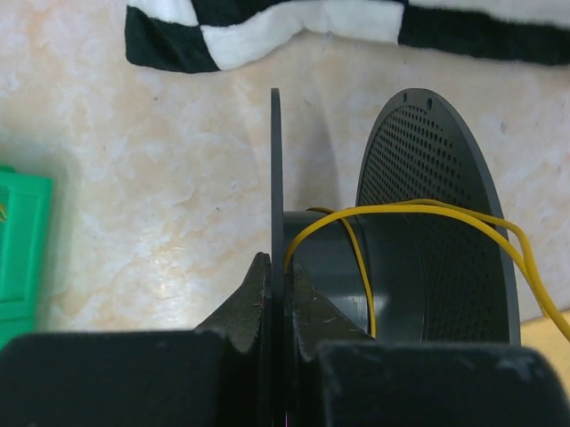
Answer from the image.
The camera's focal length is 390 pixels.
- Point <87, 228> and point <508, 37>: which of them is farther from the lens?
- point <87, 228>
- From this vantage point, how far off is point <463, 151>? A rough figure will do.
- ~0.13 m
- I want the one farther from the camera, point <352, 299> or point <190, 181>.
- point <190, 181>
- Taking depth into account, what's the distance between point <87, 228> and point <352, 299>? A rough figure will do.
- ~0.27 m
- Camera-to-point <496, 164> range? A rough figure will do.
- ~0.31 m
- What's the distance to point <131, 254> from the camera position? A rough figure will do.
- ~0.34 m
